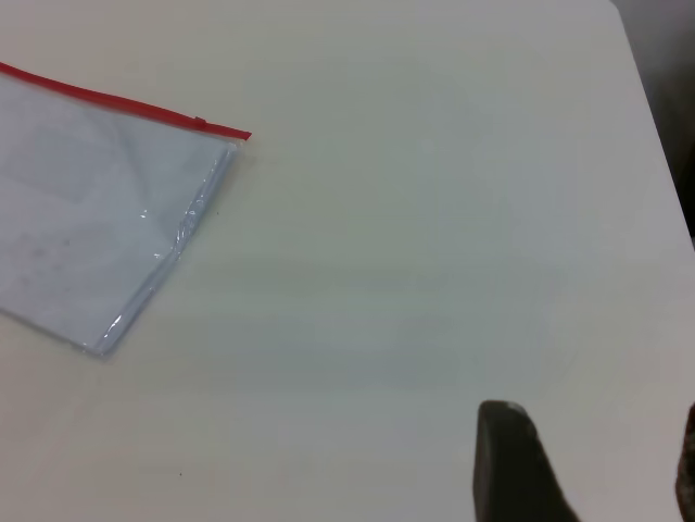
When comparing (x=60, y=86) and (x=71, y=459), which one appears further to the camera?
(x=60, y=86)

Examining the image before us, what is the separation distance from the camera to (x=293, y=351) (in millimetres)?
514

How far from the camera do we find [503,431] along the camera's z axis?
4.30 inches

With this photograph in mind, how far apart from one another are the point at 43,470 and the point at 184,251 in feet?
0.65

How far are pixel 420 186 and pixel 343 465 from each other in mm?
258

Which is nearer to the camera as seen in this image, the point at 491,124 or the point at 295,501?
the point at 295,501

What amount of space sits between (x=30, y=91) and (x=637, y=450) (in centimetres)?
63.9

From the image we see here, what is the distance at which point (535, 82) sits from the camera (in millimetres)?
658

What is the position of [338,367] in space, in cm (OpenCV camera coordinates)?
(-0.3, 7.7, 50.6)

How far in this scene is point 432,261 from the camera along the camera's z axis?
553 mm

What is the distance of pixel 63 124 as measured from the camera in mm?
649

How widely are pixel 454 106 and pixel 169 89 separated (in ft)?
0.94

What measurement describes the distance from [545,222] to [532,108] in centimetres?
13.5

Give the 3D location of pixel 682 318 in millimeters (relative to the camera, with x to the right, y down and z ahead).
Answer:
(264, 40, 518)

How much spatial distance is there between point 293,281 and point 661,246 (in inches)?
12.07

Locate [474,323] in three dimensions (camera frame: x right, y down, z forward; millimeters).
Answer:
(104, 45, 522)

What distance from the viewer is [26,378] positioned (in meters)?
0.51

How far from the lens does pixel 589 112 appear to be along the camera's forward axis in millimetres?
634

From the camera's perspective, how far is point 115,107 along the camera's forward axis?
0.66 meters

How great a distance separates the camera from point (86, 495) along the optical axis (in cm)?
46.3
